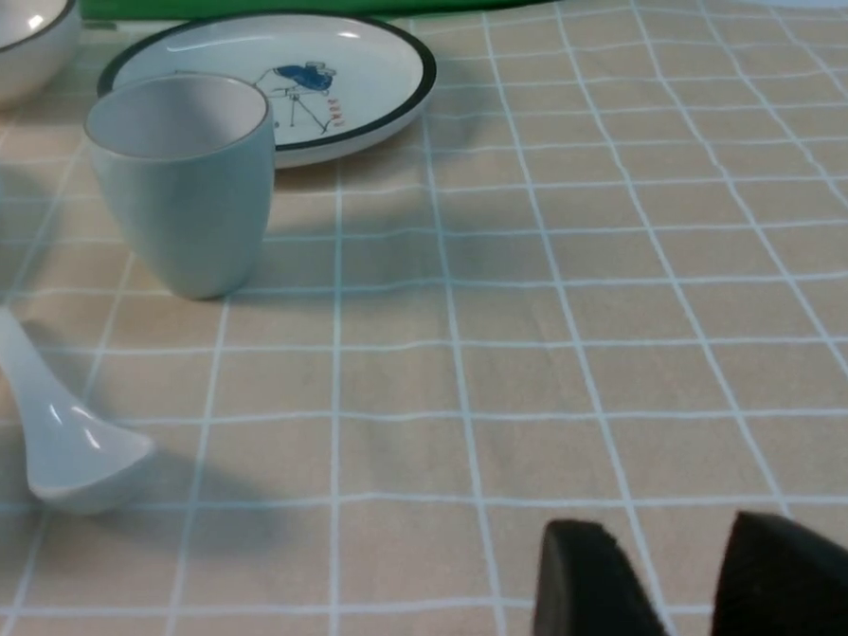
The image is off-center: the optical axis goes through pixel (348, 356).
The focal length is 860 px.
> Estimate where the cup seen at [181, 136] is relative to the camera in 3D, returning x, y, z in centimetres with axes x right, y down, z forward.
(-7.2, -9.6, 37.3)
